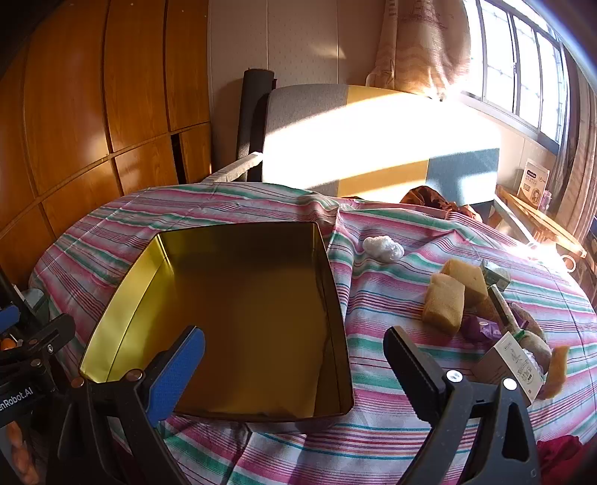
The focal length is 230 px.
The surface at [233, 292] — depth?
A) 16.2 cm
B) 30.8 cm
B) 30.8 cm
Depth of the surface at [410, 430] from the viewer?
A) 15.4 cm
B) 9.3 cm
A) 15.4 cm
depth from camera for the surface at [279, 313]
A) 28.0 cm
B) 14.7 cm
A) 28.0 cm
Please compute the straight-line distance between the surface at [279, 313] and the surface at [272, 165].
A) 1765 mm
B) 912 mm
B) 912 mm
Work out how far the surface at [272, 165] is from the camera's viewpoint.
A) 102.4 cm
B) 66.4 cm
A) 102.4 cm
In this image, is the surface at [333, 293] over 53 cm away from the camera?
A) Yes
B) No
B) No
